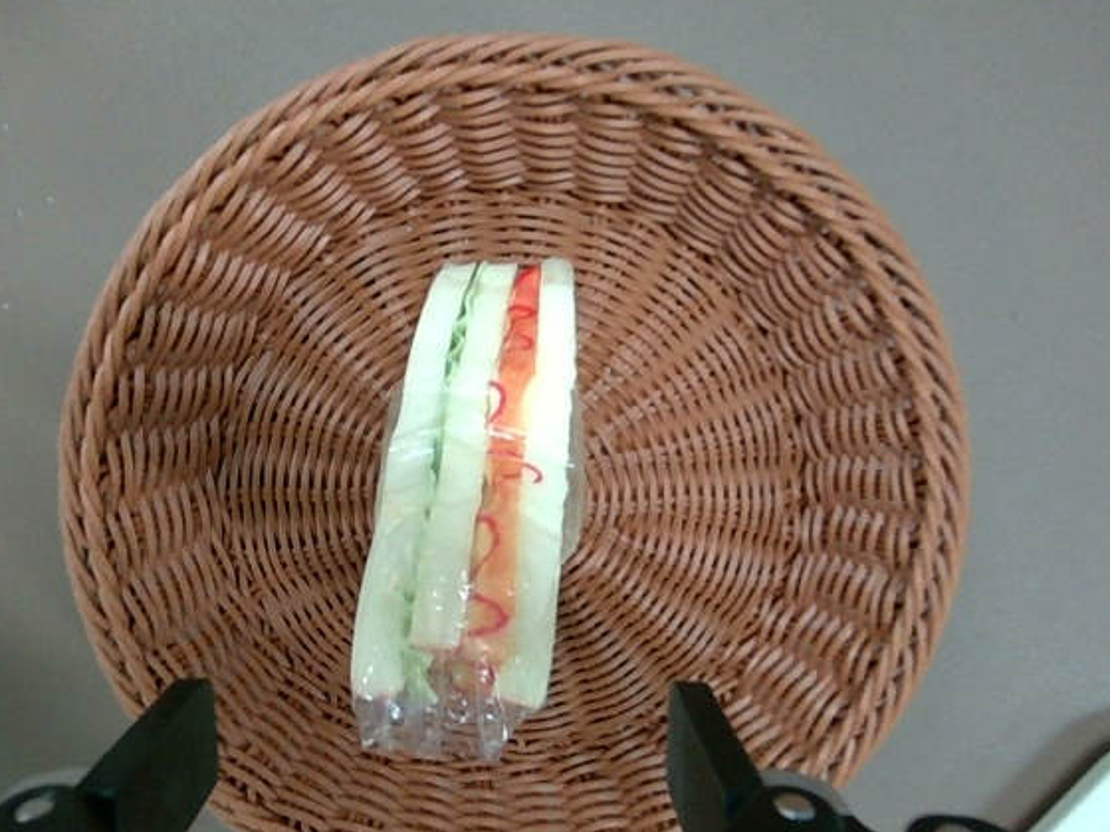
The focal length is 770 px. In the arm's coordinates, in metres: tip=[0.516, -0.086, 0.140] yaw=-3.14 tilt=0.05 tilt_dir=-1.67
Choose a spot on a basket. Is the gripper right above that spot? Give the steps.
Basket: pixel (770, 551)
Spot straight below the gripper: (451, 670)
Gap right in the image ≈ 0.113 m
Gap up in the image ≈ -0.002 m
Image right, in the arm's axes = (cos(yaw), sin(yaw)) = (cos(-3.14), sin(-3.14)) = (-1.000, -0.002)
Image up, in the arm's axes = (-sin(yaw), cos(yaw)) = (0.002, -1.000)
Move = gap right × image right + gap up × image up = 0.113 × (-1.000, -0.002) + (-0.002) × (0.002, -1.000) = (-0.113, 0.002) m
New position = tip + move = (0.516, -0.086) + (-0.113, 0.002) = (0.403, -0.084) m
Distance to move = √((-0.113)² + 0.002²) = 0.113 m
Lined up (within 0.02 m)? 0.113 ≥ 0.02, so no
